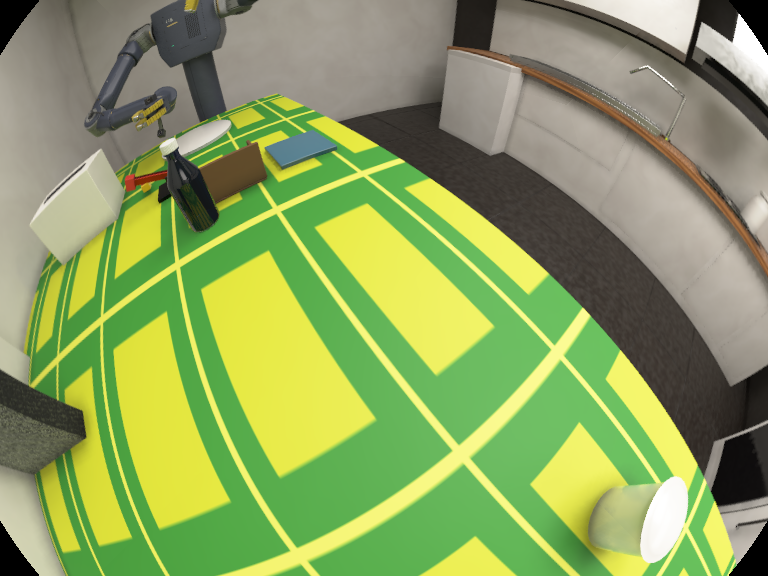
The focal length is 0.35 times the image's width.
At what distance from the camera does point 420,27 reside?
76.95 inches

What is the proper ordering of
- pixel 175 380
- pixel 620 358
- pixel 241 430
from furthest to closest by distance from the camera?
pixel 620 358 → pixel 175 380 → pixel 241 430

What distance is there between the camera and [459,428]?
0.835ft

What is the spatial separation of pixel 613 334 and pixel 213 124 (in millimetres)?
2141

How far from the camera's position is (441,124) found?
2.33 meters

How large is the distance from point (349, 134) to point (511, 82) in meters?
1.85

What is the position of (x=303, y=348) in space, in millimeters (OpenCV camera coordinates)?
(-95, 71, 304)

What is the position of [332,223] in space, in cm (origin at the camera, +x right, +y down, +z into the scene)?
(-8.3, -10.4, 42.2)

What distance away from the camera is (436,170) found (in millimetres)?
1886

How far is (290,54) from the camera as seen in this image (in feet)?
5.31

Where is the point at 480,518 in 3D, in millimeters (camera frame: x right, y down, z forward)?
(100, 238, 195)

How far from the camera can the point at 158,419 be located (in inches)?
9.22

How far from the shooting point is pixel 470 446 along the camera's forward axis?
243 mm

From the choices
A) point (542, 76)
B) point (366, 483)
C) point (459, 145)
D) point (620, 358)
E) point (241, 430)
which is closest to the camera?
point (366, 483)

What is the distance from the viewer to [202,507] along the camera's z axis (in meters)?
0.18

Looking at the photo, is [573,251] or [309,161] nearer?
[309,161]

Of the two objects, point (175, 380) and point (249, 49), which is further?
point (249, 49)

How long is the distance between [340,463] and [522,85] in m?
2.59

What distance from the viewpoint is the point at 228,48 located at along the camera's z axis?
127.1 cm

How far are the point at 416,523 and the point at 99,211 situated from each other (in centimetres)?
92.7

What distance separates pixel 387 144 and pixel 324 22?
1.36 meters

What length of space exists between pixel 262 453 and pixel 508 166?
2.47 metres

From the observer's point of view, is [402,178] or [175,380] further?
[402,178]
